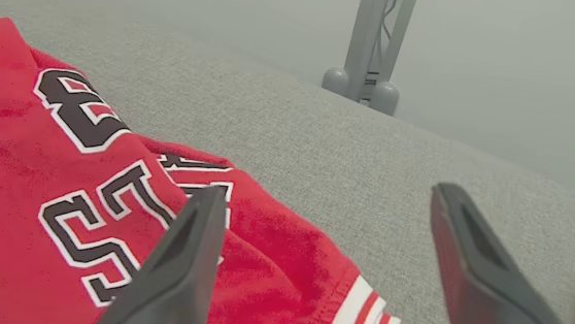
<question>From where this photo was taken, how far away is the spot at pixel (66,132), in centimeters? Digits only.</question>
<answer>25.3</answer>
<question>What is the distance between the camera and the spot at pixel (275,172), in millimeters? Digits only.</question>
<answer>323</answer>
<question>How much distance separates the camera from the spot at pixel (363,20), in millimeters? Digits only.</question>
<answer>705</answer>
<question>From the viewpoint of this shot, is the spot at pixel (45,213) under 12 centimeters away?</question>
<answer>No</answer>
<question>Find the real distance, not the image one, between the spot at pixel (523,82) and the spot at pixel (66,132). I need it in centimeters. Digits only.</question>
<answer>59.7</answer>
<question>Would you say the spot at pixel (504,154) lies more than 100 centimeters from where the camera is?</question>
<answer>No</answer>
